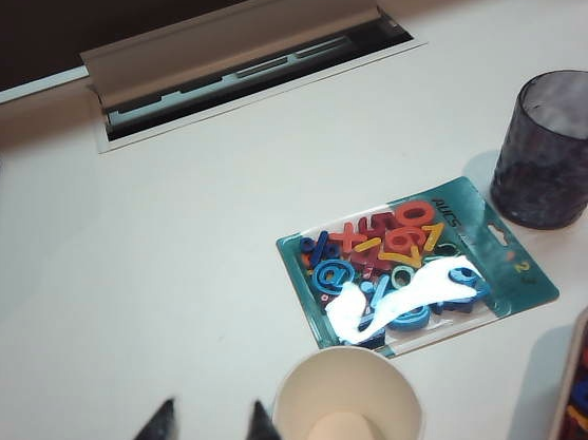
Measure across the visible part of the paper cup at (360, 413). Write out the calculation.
Real size ~ 7.4 cm
Edge pixels: (273, 413), (422, 413)
Size in pixels = 422 - 273 = 149 px
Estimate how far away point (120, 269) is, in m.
0.423
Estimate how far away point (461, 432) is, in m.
0.306
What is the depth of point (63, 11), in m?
0.537
